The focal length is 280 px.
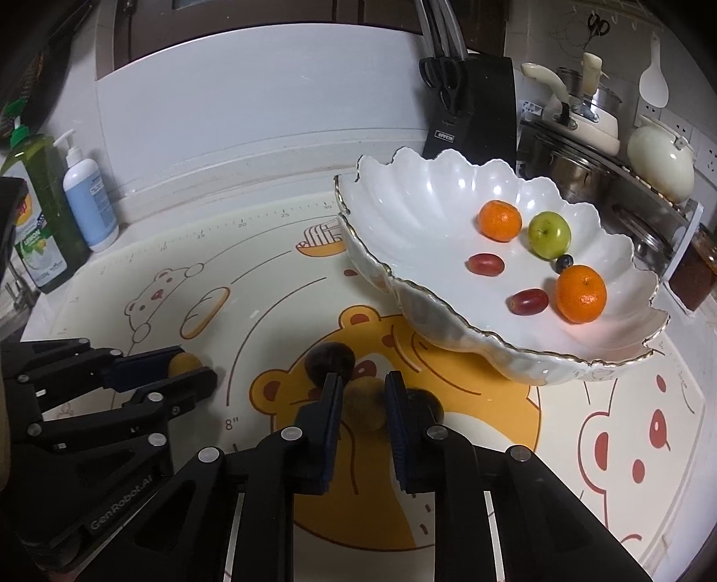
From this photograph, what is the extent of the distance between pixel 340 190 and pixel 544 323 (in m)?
0.179

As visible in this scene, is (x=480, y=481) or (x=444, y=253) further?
(x=444, y=253)

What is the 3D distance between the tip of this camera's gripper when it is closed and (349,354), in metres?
0.022

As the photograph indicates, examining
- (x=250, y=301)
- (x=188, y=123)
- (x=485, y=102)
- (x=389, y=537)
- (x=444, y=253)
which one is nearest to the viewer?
(x=389, y=537)

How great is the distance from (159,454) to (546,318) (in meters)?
0.247

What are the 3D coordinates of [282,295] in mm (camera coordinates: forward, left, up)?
(201, 60, 10)

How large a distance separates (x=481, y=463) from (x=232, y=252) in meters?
0.254

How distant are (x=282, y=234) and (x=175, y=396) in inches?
7.57

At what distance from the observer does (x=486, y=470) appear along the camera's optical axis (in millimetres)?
63

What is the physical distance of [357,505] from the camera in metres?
0.107

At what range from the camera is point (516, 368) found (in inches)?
4.16

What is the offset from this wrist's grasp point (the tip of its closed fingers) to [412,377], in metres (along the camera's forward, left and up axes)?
(0.028, -0.028, -0.004)

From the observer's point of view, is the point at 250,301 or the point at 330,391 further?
the point at 250,301

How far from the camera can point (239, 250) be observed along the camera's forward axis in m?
0.240

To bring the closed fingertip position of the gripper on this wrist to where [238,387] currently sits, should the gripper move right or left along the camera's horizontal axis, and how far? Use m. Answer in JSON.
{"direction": "left", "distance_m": 0.074}

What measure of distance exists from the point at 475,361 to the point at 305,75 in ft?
1.351

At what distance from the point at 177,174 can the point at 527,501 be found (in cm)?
47.0

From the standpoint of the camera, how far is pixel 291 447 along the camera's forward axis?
0.073 meters

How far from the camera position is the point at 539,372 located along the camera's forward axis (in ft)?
0.314

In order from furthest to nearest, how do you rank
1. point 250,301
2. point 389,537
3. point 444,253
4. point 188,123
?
point 188,123
point 444,253
point 250,301
point 389,537

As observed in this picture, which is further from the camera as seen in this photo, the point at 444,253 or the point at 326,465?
the point at 444,253

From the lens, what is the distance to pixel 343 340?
0.575ft

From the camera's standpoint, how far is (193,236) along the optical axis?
0.261 metres

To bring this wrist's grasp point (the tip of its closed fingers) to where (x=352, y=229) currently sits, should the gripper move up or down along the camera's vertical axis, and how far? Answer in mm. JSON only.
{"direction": "up", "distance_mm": 75}

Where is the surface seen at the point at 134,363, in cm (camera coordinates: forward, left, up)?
(10.7, 12.0, -2.9)

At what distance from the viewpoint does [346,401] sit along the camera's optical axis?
0.127 meters

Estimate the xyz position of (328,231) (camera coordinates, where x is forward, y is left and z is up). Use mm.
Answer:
(262, 33, 75)
